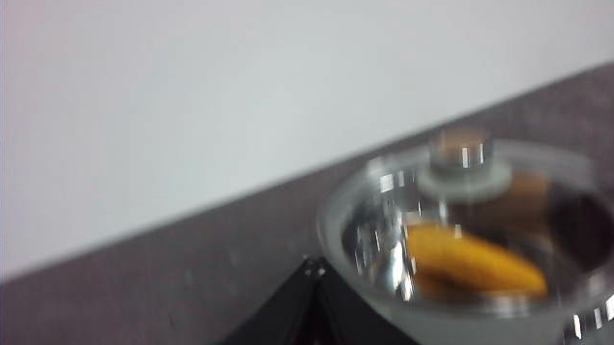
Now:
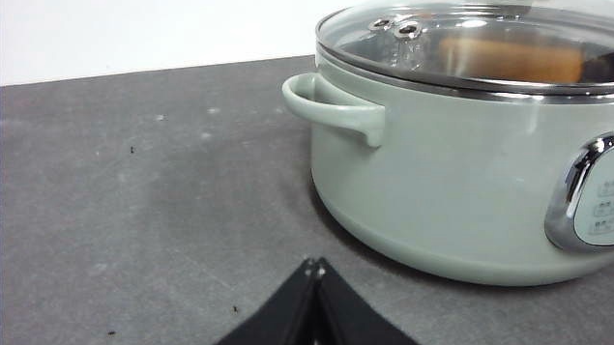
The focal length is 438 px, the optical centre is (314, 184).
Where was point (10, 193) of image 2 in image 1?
out of view
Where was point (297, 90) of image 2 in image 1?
hidden
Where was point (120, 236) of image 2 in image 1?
out of view
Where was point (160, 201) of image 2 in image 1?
out of view
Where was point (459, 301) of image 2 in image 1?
out of view
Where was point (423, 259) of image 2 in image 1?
out of view
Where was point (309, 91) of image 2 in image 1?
hidden
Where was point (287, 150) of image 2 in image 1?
hidden
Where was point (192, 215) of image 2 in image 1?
out of view
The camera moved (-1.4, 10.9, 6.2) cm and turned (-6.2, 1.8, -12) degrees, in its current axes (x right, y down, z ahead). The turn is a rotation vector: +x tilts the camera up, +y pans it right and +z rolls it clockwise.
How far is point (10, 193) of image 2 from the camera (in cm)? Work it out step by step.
In image 1: out of view, so can't triangulate
Depth ≈ 39.7 cm
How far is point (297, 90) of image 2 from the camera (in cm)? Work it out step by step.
In image 1: hidden, so can't triangulate
Depth ≈ 27.8 cm
